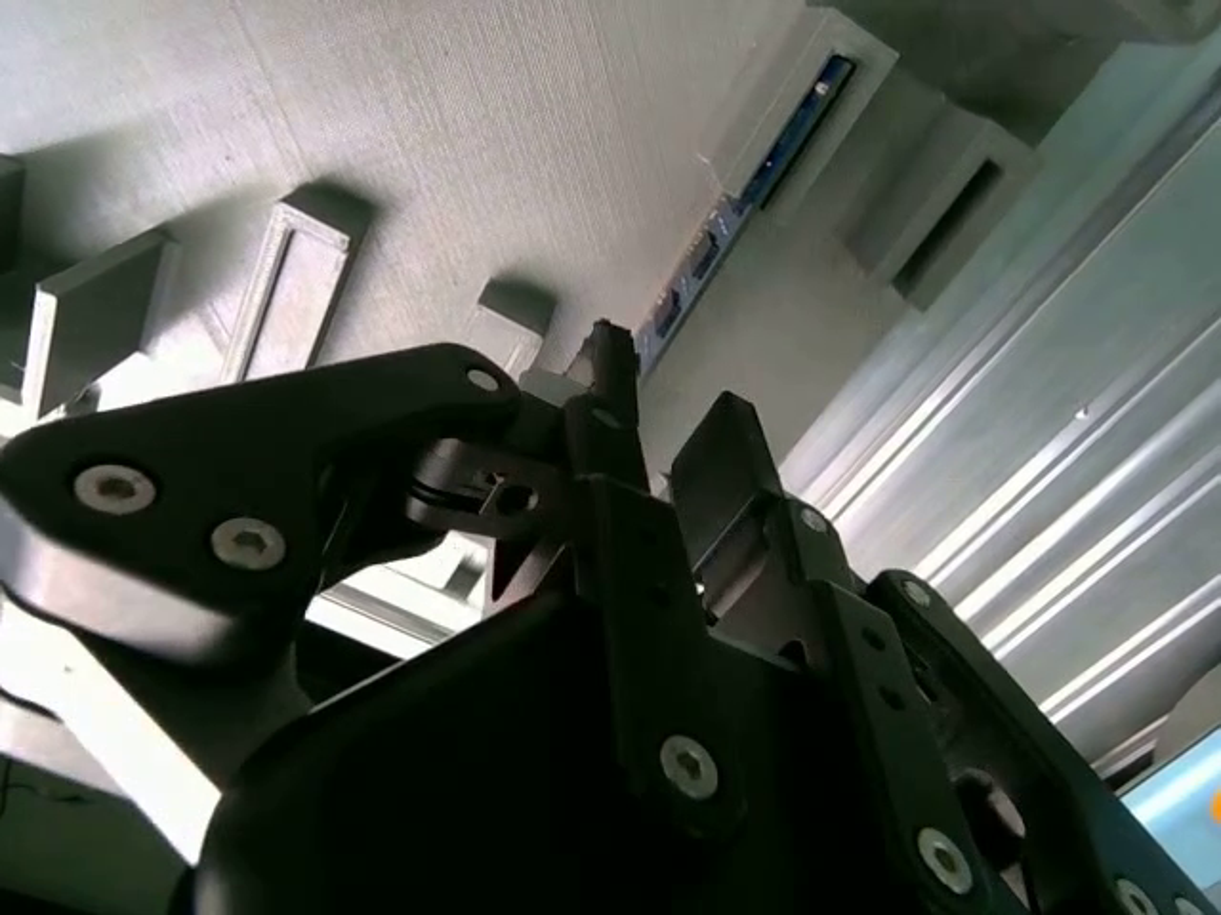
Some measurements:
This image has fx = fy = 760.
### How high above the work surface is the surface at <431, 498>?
87 millimetres

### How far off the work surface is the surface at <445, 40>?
0 millimetres

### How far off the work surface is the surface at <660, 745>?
131 millimetres

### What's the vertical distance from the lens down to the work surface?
175 millimetres

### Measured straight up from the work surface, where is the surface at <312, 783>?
139 millimetres

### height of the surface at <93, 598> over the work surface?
126 millimetres

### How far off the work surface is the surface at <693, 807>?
136 millimetres

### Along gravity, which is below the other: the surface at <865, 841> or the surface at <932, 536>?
The surface at <932, 536>

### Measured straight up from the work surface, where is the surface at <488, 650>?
120 millimetres

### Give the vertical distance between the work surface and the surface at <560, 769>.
132 millimetres

